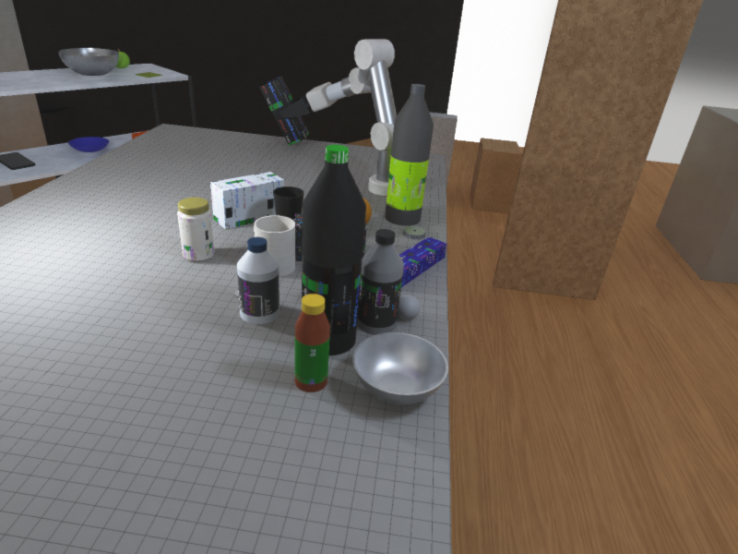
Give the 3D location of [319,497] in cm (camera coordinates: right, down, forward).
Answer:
(-5.6, 24.8, 57.9)

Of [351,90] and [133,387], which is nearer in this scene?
[133,387]

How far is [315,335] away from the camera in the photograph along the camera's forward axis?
672 millimetres

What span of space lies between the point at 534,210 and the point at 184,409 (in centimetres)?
221.3

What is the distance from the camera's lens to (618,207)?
248.9 centimetres

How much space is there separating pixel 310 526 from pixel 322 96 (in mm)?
1264

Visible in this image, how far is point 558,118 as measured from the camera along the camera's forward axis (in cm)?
232.2

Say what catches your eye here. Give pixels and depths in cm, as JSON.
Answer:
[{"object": "bottle", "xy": [409, 160], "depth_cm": 114.4}, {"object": "box", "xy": [244, 198], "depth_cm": 113.1}, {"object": "ball", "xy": [408, 307], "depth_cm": 86.3}, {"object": "jar", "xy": [196, 229], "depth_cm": 96.5}]

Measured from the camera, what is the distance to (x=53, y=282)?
2.979ft

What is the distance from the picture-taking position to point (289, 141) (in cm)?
165.8

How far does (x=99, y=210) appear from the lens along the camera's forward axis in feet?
3.832

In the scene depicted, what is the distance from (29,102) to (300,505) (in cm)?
254.0

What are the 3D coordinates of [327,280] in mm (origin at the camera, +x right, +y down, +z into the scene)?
(-58, 5, 723)

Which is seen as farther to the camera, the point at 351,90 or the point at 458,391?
the point at 458,391

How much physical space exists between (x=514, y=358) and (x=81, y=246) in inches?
70.59

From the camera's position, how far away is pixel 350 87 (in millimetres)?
1486

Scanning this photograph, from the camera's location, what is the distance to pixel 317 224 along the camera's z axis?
0.684m

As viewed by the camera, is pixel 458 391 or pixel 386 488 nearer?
pixel 386 488
